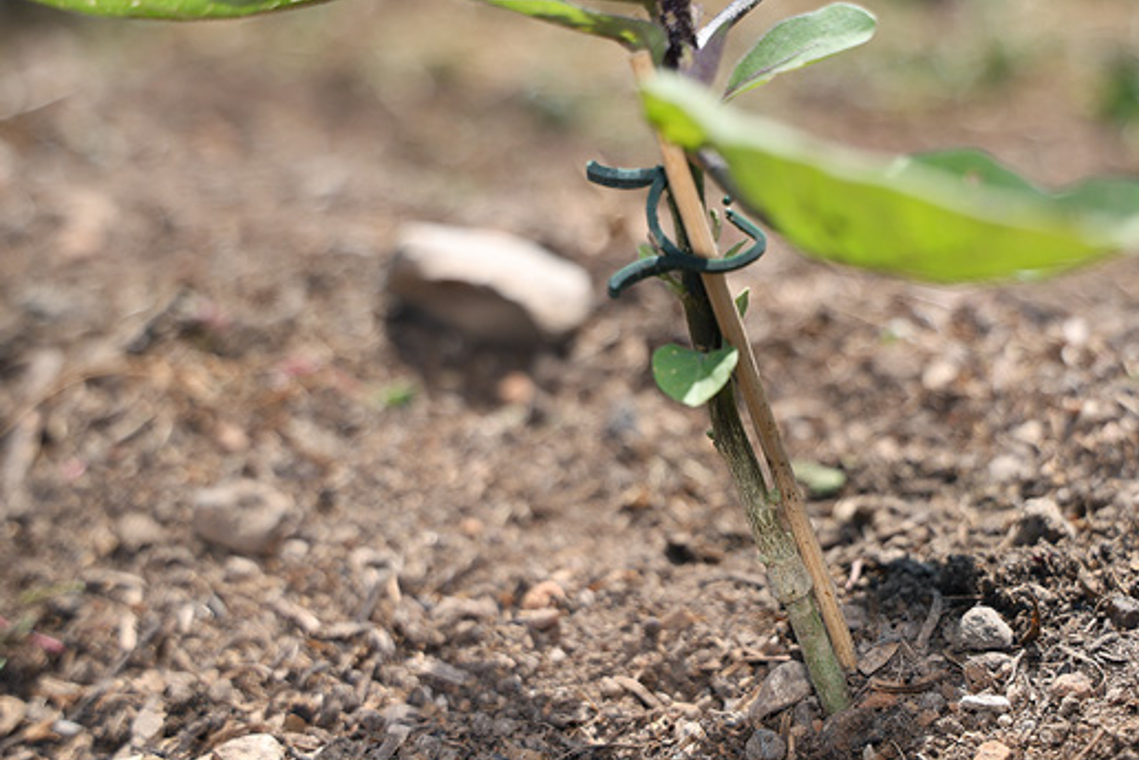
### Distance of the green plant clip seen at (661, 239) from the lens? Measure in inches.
14.0 in

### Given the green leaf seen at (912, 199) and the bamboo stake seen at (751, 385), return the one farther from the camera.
The bamboo stake

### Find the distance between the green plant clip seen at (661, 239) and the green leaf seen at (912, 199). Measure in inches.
3.7 in

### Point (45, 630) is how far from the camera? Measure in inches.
17.6 in

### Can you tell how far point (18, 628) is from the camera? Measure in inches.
17.5 in

